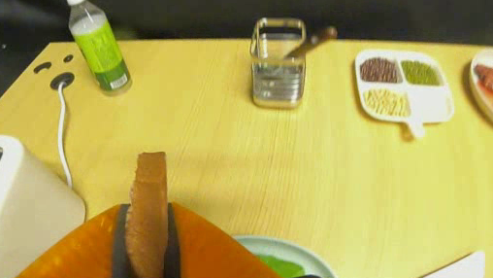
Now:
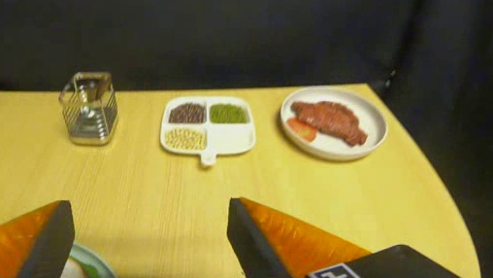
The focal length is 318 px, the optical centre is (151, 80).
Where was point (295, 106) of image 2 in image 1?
[478, 70]
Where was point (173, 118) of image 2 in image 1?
[366, 75]
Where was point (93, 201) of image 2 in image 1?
[294, 180]
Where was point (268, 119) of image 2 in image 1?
[457, 82]
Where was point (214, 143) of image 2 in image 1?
[416, 108]
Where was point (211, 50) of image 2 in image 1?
out of view
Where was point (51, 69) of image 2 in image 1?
[212, 13]
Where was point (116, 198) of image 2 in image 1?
[324, 176]
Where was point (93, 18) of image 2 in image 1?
out of view
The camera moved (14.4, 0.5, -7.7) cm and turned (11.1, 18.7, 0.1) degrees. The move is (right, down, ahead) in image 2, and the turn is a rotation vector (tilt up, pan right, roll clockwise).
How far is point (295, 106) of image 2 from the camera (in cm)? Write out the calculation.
In image 1: (478, 70)
Lens distortion: too large to triangulate
Depth ≈ 53.8 cm
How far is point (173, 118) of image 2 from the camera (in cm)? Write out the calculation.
In image 1: (366, 75)
Lens distortion: too large to triangulate
Depth ≈ 56.3 cm
